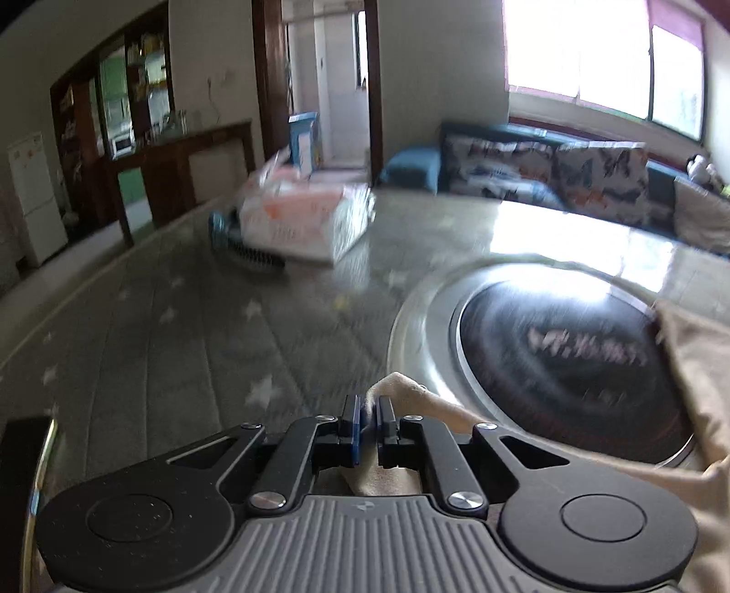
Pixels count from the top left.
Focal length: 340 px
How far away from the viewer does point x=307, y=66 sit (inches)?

Roughly 126.1 inches from the viewpoint.

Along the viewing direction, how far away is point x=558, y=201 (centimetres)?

Roughly 145.8 centimetres.

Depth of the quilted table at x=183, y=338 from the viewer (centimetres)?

Roughly 25.4 centimetres.

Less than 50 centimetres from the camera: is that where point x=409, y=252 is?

yep

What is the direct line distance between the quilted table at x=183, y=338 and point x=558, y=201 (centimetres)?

roughly 177.4 centimetres

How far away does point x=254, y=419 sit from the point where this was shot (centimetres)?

Depth: 19.0 centimetres.

